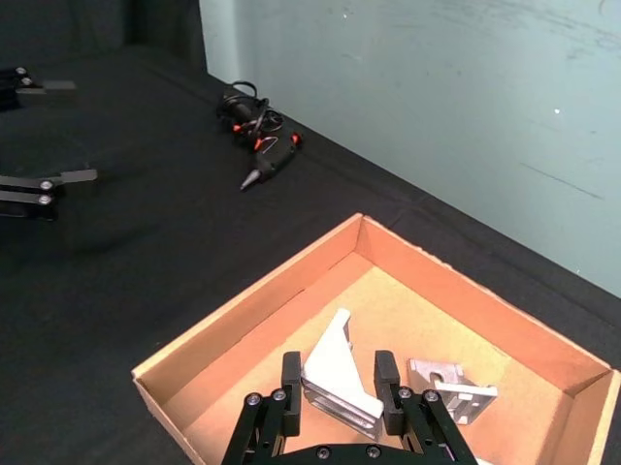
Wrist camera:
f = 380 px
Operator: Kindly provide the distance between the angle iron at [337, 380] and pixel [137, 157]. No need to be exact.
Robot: 35cm
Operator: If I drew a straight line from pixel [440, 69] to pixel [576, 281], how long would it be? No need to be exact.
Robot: 42cm
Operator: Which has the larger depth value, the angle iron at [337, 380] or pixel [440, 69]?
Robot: Pixel [440, 69]
